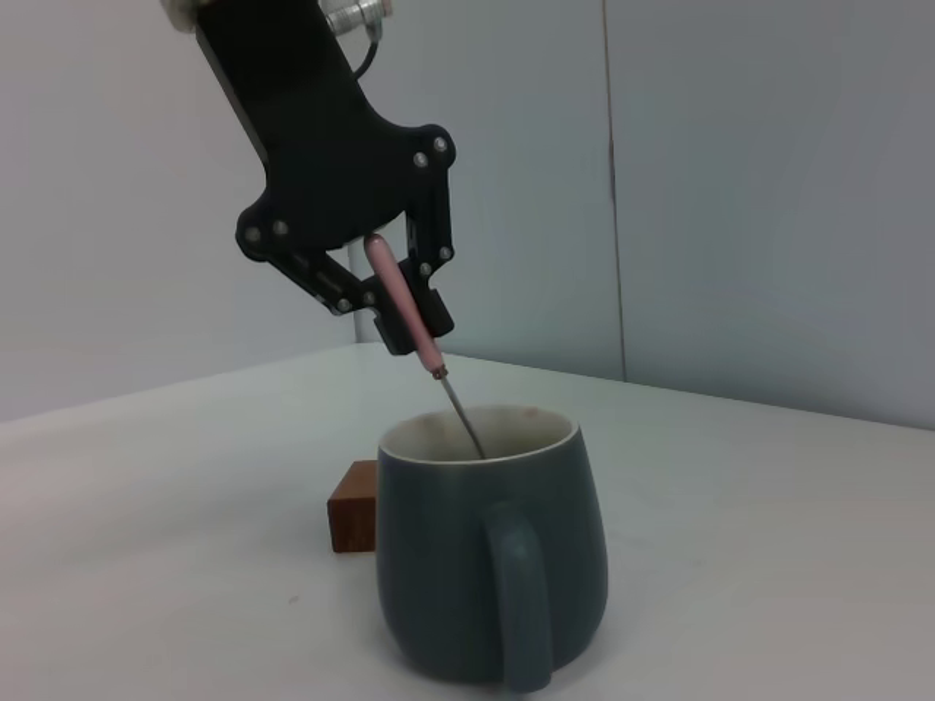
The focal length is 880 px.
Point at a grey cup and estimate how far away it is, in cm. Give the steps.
Location: (482, 571)
Endpoints: (376, 549), (605, 549)
Size in pixels = 605 - 376 = 229 px
True size ≈ 8.7 cm
Depth = focal length · true size / size in pixels = 880 · 8.7 / 229 = 33.4 cm
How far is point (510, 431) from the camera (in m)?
0.37
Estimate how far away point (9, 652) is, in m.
0.39
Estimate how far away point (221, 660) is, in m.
0.37
